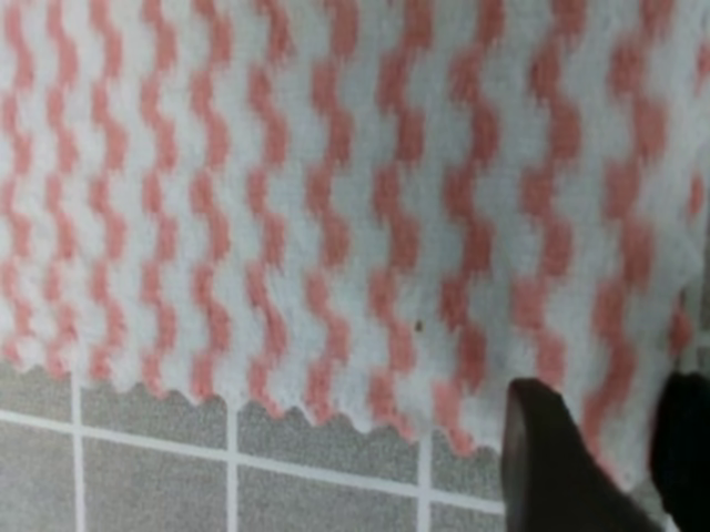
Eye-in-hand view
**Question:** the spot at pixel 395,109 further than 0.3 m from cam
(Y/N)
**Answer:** N

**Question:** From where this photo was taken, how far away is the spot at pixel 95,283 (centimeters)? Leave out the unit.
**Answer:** 17.1

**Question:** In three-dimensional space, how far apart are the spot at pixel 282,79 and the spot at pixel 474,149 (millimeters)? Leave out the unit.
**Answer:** 44

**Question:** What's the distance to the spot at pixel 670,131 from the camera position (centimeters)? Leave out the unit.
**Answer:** 11.7

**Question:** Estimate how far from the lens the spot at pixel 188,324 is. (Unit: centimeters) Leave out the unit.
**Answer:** 16.1

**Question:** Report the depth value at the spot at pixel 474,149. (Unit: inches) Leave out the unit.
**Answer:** 5.1

